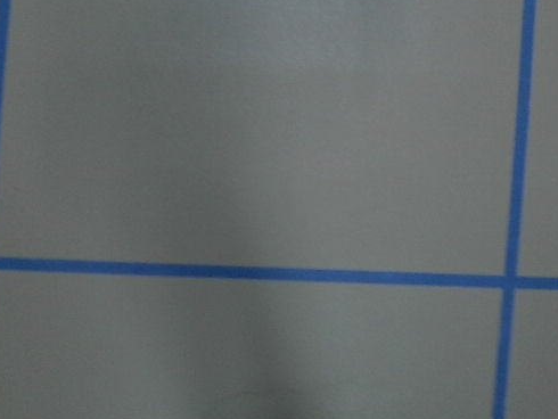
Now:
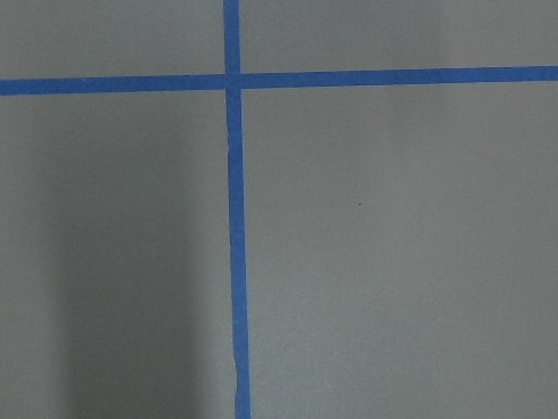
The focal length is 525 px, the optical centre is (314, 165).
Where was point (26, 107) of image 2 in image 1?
[339, 294]
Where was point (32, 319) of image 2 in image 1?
out of view
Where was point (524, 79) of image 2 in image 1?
out of view
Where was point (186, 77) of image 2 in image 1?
[472, 277]
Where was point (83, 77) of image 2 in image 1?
[388, 272]
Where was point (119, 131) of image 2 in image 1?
[413, 319]
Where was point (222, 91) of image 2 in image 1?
[501, 290]
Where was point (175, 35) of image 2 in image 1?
[467, 241]
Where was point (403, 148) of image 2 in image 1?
out of view
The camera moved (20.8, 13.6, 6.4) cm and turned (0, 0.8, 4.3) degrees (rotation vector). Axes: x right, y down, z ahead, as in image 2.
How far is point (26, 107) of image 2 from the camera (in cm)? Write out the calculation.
Same point in image 1: (339, 294)
Lens distortion: small
Without the rotation = (339, 294) rotated by (0, -0.8, -4.3) degrees = (341, 292)
Parallax in x = 341 - 26 = 315 px
Pixels from centre = 341 - 314 = 27 px
Depth = (focal length · move right - pixels from centre · move ahead) / parallax = (525 · 20.8 - 27 · 6.4) / 315 = (10920 - 172.8) / 315 = 10747.2 / 315 = 34.1 cm
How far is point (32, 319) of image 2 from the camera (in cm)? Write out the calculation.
Same point in image 1: out of view, so can't triangulate
Depth ≈ 34.2 cm
